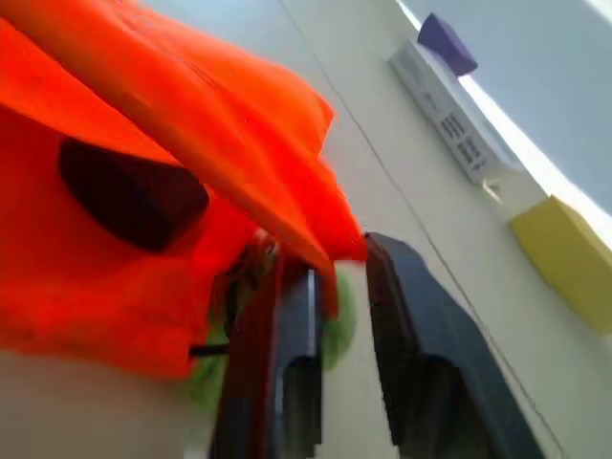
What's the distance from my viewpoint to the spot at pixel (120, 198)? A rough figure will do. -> The spot at pixel (120, 198) has a depth from the camera of 5 inches.
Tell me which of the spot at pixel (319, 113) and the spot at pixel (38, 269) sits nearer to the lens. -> In the comparison between the spot at pixel (319, 113) and the spot at pixel (38, 269), the closer to the camera is the spot at pixel (38, 269).
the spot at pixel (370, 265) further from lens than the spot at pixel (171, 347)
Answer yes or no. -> no
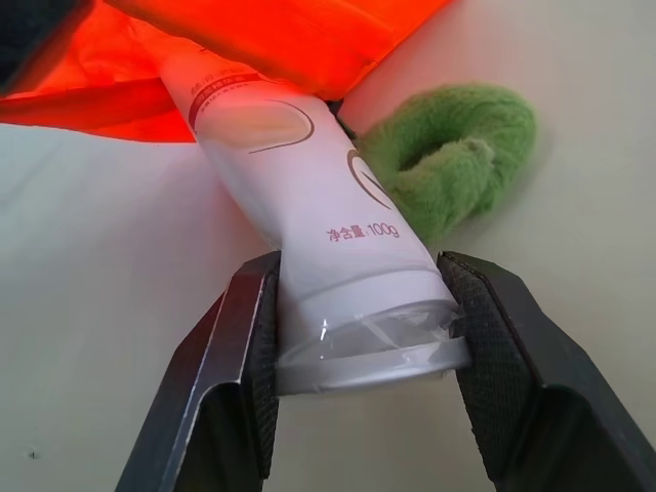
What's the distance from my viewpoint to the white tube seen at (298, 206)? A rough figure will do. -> The white tube seen at (298, 206) has a depth from the camera of 4 inches.
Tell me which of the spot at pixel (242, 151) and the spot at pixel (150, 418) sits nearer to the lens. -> In the comparison between the spot at pixel (242, 151) and the spot at pixel (150, 418), the closer to the camera is the spot at pixel (150, 418).
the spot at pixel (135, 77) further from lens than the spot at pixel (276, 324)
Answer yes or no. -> yes
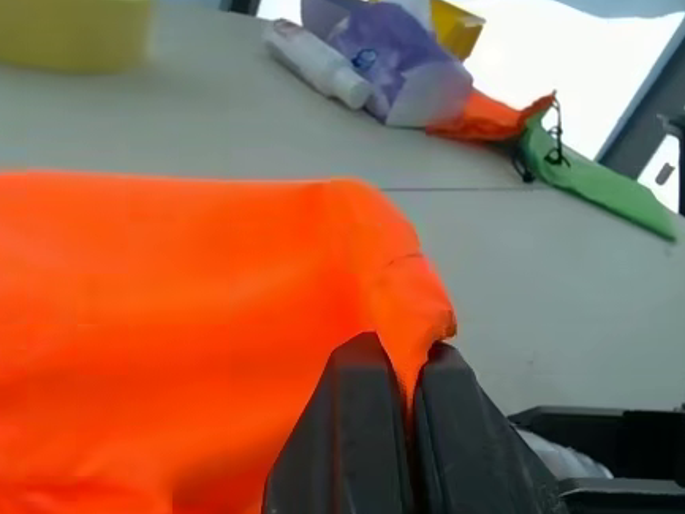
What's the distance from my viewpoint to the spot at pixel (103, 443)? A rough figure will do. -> The spot at pixel (103, 443) has a depth from the camera of 5 inches.
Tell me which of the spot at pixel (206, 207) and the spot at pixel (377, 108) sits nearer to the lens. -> In the comparison between the spot at pixel (206, 207) and the spot at pixel (377, 108), the closer to the camera is the spot at pixel (206, 207).
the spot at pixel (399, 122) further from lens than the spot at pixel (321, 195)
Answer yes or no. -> yes
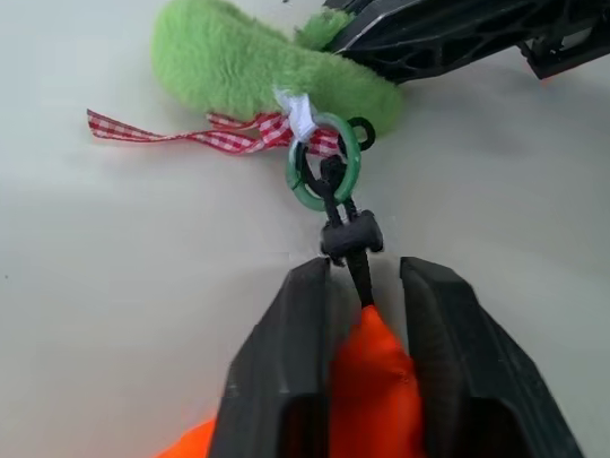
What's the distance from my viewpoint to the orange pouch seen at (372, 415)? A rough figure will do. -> The orange pouch seen at (372, 415) has a depth from the camera of 3 inches.
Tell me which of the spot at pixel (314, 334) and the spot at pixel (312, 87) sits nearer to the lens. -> In the comparison between the spot at pixel (314, 334) and the spot at pixel (312, 87), the closer to the camera is the spot at pixel (314, 334).
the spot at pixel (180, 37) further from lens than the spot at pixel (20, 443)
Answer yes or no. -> yes
